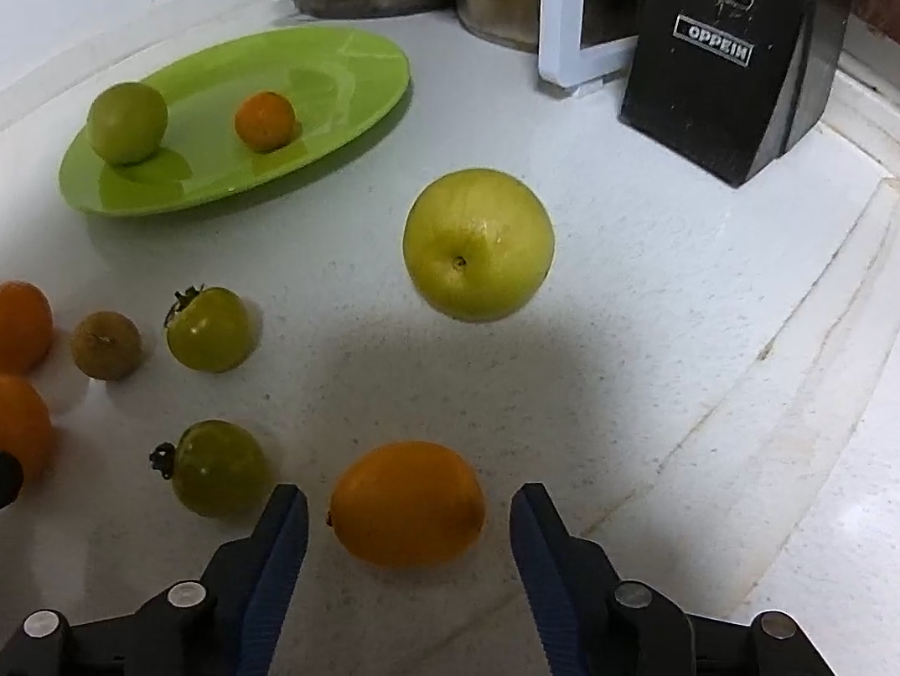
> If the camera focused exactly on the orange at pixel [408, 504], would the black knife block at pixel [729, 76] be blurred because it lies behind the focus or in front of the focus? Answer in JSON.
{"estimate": "behind the focus"}
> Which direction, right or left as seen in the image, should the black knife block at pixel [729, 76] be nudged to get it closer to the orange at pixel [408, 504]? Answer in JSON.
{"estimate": "left"}
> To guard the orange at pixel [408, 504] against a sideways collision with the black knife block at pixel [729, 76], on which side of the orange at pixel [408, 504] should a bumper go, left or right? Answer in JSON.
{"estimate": "right"}
